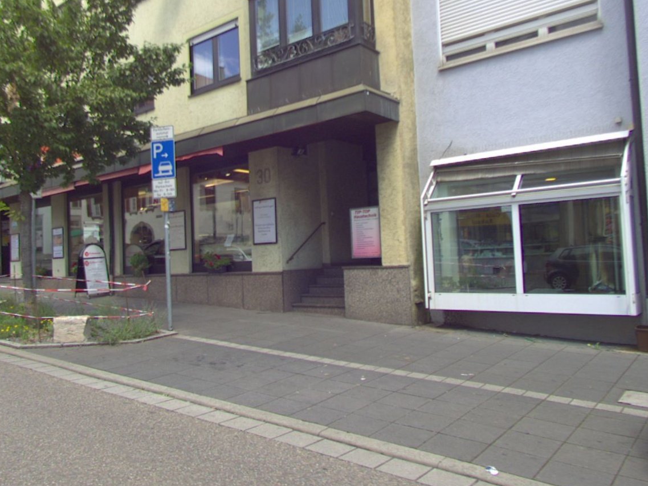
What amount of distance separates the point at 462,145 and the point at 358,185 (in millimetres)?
3944

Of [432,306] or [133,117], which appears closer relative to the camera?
[133,117]

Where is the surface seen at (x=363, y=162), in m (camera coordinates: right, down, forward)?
(0.89, -1.80, 13.19)

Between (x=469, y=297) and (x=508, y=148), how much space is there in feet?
7.41

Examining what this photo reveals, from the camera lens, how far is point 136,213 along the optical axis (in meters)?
14.6

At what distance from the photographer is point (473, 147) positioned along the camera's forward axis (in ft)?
30.4

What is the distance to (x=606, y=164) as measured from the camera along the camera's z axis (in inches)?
313

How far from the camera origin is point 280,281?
35.7ft

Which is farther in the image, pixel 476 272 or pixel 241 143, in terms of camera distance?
pixel 241 143

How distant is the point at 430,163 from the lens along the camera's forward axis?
9.65 metres

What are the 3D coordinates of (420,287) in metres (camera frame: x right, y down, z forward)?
(1.54, 0.69, 9.46)

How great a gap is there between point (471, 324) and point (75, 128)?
7.40 metres

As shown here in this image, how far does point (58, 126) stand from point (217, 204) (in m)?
11.3

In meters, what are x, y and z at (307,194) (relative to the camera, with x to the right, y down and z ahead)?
(-0.35, -0.98, 11.71)

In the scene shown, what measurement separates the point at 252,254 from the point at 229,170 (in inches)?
77.2

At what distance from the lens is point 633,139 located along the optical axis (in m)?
7.90

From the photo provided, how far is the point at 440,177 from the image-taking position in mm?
9504

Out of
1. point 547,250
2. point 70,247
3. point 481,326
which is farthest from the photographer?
point 70,247

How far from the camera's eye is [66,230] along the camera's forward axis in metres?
15.8

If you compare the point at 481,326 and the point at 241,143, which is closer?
the point at 481,326

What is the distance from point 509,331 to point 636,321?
5.38ft

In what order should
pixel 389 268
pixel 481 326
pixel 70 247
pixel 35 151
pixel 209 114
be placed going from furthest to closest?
pixel 70 247 > pixel 209 114 > pixel 389 268 > pixel 481 326 > pixel 35 151

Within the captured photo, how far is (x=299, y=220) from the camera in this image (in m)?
11.4
